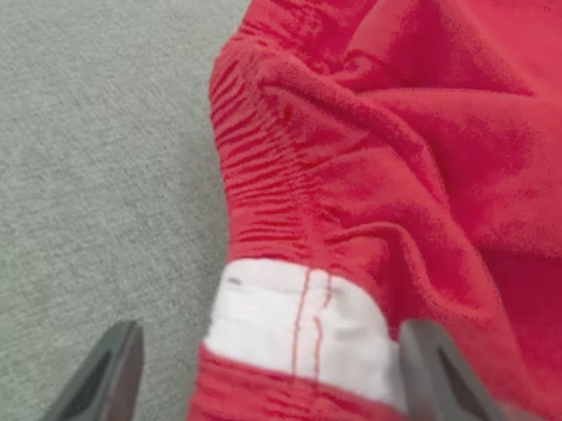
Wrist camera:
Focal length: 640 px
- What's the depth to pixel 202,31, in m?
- 0.246 m.
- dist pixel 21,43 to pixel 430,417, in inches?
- 7.7 in.
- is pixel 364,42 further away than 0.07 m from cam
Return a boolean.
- True
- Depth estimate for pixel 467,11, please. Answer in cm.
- 14.6 cm.
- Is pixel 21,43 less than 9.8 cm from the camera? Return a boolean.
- False
